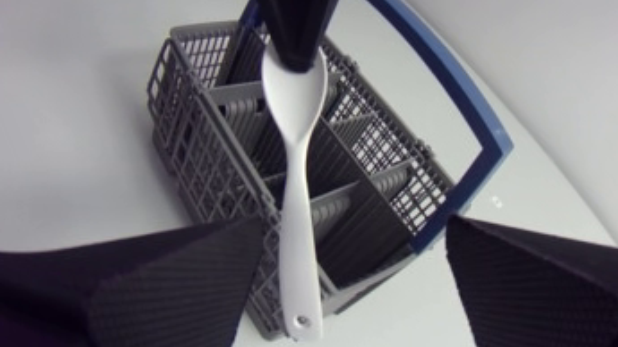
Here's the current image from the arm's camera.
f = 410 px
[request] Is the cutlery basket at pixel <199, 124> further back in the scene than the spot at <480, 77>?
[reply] No
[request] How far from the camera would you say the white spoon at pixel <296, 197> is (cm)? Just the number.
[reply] 15.8
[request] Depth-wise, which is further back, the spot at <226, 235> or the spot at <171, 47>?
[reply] spot at <171, 47>
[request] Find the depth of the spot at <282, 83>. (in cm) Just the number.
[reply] 15.3
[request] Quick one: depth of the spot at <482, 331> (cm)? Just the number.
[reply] 8.1
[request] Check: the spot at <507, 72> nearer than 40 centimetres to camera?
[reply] No
